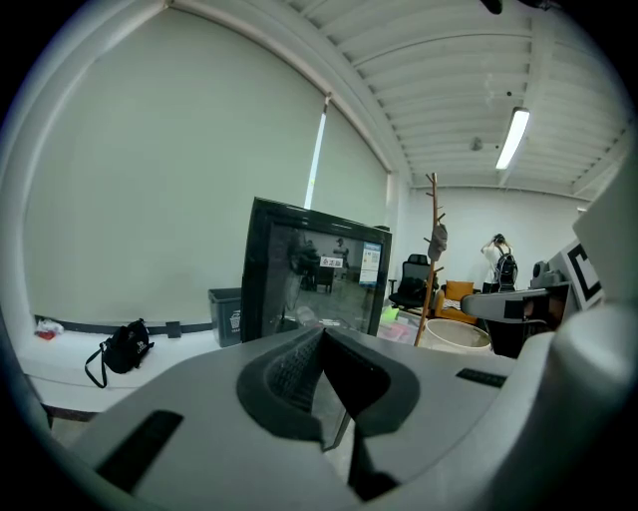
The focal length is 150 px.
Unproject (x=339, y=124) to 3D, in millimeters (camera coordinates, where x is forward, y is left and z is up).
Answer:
(1334, -193, 1390)

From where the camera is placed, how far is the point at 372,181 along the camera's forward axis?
1988 millimetres

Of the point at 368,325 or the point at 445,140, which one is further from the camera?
the point at 445,140

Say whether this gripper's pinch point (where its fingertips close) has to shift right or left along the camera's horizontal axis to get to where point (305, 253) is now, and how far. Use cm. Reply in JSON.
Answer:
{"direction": "left", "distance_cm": 4.1}

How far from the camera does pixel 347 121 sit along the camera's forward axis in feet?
4.670

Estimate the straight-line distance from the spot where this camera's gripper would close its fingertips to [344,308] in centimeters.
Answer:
27.6

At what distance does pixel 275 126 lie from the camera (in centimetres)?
84.9

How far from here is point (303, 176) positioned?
1.100 metres

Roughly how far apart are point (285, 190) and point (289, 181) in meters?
0.079

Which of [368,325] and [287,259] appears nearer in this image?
[287,259]

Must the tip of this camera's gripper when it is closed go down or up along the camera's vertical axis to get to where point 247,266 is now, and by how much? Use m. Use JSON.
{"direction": "up", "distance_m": 0.027}

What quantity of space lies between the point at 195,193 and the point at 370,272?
87.0 cm

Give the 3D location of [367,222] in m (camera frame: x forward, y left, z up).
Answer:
(1.954, -0.615, 0.411)

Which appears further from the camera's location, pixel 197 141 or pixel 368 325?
pixel 197 141

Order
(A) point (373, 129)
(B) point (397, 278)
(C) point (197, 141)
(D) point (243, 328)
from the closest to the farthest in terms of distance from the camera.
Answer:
(D) point (243, 328)
(C) point (197, 141)
(A) point (373, 129)
(B) point (397, 278)

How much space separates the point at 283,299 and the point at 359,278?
197mm

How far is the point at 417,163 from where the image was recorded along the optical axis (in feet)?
7.905

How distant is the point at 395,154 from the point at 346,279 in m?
2.703

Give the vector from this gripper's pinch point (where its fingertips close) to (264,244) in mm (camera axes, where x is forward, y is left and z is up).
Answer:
(160, 114, 70)

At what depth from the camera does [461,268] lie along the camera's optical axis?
2.392 metres

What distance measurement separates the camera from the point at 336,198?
1.425m

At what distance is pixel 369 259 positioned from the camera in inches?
15.39

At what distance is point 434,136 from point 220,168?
9.115 ft

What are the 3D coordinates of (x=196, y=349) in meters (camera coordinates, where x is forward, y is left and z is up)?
(0.574, 0.655, -0.511)

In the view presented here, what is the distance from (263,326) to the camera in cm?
27.6

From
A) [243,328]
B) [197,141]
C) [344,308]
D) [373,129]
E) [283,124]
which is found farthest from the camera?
[373,129]

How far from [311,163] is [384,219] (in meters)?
1.751
